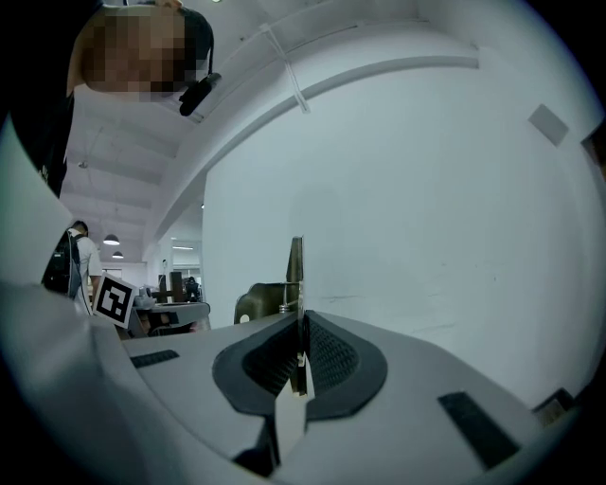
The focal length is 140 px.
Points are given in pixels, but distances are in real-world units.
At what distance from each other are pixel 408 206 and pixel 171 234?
5634 millimetres

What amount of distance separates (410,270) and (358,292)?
7.26 inches

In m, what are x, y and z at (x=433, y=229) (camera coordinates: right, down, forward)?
(0.406, -0.039, 0.361)

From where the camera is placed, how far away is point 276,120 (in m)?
0.748

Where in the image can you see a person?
(87, 252)

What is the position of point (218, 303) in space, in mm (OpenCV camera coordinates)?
(-583, 417, 835)

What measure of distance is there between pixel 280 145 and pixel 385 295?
0.861 metres

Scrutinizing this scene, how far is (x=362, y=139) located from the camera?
49.2 cm

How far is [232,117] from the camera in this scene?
1006 mm

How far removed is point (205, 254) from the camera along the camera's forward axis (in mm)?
958

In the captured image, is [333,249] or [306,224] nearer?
[333,249]

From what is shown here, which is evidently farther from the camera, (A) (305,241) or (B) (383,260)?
(A) (305,241)

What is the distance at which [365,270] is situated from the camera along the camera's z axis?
45.4 centimetres

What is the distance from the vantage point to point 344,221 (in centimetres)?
50.4

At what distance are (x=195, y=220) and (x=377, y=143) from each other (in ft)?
15.927

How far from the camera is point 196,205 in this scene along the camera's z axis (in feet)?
10.255

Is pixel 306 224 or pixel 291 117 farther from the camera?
pixel 291 117

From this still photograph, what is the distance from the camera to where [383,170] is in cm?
45.0
